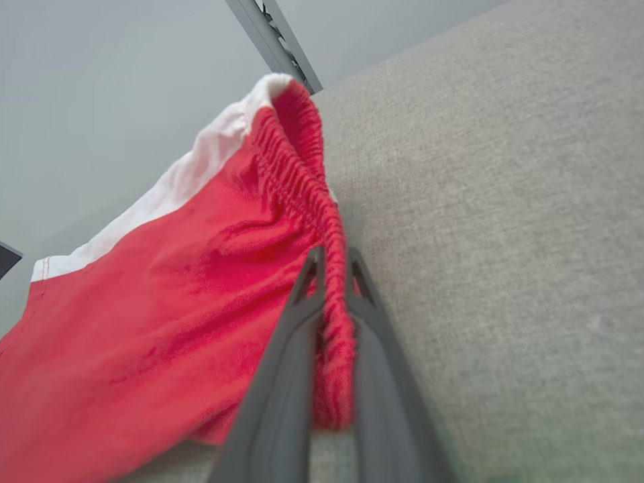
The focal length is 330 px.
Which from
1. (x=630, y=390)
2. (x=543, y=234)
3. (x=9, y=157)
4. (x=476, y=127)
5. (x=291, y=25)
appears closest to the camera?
(x=630, y=390)

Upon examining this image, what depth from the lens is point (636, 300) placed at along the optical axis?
0.082m

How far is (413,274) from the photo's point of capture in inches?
4.72

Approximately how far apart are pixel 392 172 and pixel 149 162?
693 millimetres

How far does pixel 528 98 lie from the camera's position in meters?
0.147

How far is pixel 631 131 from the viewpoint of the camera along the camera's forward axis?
0.111 m

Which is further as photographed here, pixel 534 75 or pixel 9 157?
pixel 9 157

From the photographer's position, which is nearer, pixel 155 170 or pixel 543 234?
pixel 543 234

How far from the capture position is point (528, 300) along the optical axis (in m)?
0.095

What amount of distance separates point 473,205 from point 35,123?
840mm

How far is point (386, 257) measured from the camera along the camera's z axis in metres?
0.131

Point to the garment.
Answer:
(132, 335)

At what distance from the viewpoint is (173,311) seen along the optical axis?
147 millimetres

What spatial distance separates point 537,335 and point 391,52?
54.8 cm

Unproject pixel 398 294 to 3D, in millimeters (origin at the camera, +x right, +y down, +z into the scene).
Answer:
(27, 19, 118)

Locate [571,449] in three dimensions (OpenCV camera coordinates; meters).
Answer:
(0.058, 0.049, 0.072)

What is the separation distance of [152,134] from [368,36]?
0.449 metres

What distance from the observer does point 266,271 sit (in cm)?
13.7
